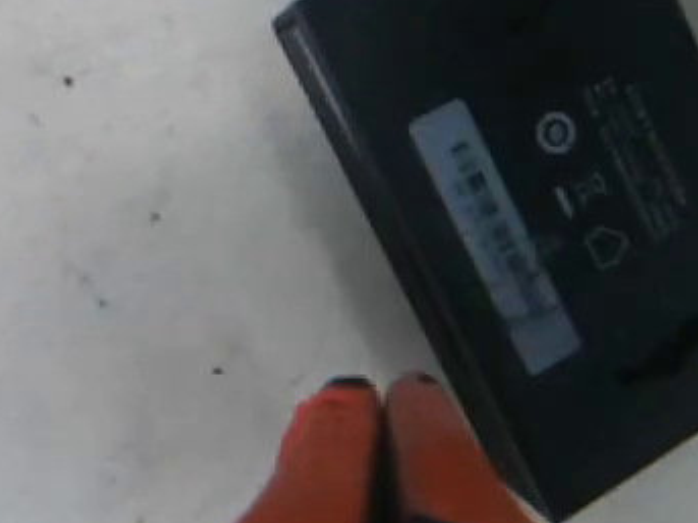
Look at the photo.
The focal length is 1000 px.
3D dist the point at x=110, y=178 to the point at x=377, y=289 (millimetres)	44
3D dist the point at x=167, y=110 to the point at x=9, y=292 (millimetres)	34
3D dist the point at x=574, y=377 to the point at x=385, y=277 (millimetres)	33
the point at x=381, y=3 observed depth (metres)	0.133
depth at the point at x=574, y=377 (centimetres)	14.3
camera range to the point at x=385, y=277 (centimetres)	15.8
